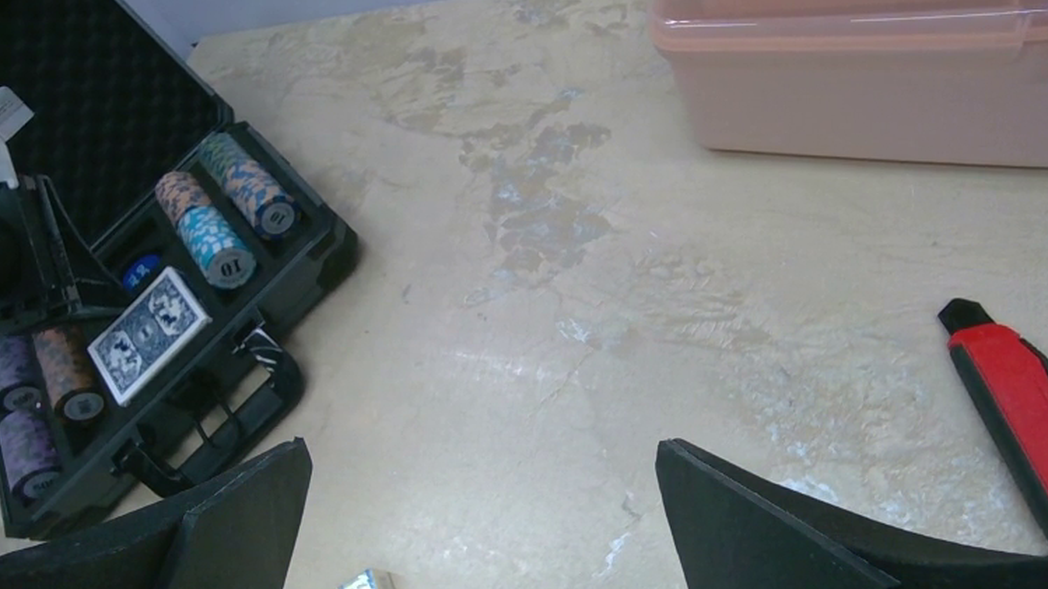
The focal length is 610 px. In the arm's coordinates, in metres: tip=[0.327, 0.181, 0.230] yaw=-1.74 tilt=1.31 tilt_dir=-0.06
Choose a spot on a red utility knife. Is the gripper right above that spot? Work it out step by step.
Red utility knife: pixel (1006, 374)
Where the gripper would land: (646, 567)
Offset right in the picture ~ 0.181 m
Offset up in the picture ~ 0.068 m
Picture right, in the arm's axes = (cos(yaw), sin(yaw)) = (cos(-1.74), sin(-1.74)) = (-0.168, -0.986)
Picture up, in the arm's axes = (-sin(yaw), cos(yaw)) = (0.986, -0.168)
Move = offset right * picture right + offset up * picture up = 0.181 * (-0.168, -0.986) + 0.068 * (0.986, -0.168) = (0.037, -0.190) m
Goal = tip + move = (0.327, 0.181) + (0.037, -0.190) = (0.364, -0.009) m
Length of the move = sqrt(0.037**2 + (-0.190)**2) = 0.194 m
Lined up (within 0.02 m)? 0.194 >= 0.02, so no
